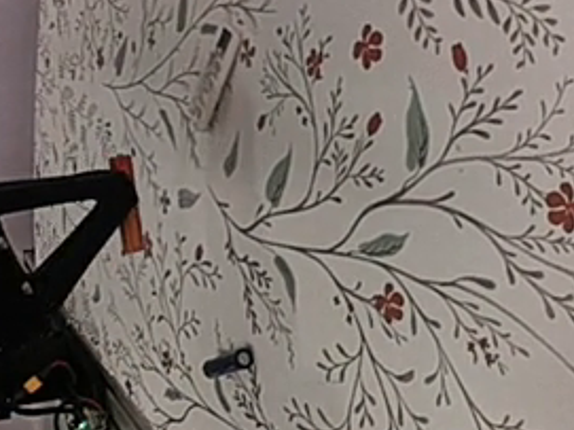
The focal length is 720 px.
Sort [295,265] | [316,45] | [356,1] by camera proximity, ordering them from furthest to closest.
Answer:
[295,265] → [316,45] → [356,1]

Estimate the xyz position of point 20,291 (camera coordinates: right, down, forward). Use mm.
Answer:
(-107, 30, 276)

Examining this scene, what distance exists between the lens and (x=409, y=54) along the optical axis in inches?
9.68

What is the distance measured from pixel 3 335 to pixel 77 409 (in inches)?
15.28

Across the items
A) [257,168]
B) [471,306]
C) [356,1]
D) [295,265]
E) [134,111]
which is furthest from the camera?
[134,111]

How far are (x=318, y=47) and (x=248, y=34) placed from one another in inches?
2.43

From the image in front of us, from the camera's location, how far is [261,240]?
1.125 feet

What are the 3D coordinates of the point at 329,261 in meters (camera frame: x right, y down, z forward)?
(0.017, 0.019, 0.296)

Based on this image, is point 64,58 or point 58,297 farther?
point 64,58

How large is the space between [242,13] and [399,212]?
0.477 feet

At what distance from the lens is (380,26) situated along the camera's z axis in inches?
10.17

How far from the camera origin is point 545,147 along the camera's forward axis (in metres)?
0.199

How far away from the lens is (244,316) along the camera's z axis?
0.364m

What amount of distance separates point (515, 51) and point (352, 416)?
0.529 ft

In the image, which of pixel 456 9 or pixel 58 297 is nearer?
pixel 456 9

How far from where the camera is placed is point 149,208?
0.464m

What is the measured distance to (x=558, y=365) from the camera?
20.0 cm

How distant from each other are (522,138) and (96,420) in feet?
1.580

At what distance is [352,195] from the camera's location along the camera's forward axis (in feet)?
0.916

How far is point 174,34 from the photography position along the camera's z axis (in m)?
0.416

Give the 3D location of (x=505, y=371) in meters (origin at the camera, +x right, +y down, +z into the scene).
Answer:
(0.069, 0.050, 0.218)

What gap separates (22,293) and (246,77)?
147 millimetres

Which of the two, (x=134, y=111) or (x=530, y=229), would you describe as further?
(x=134, y=111)
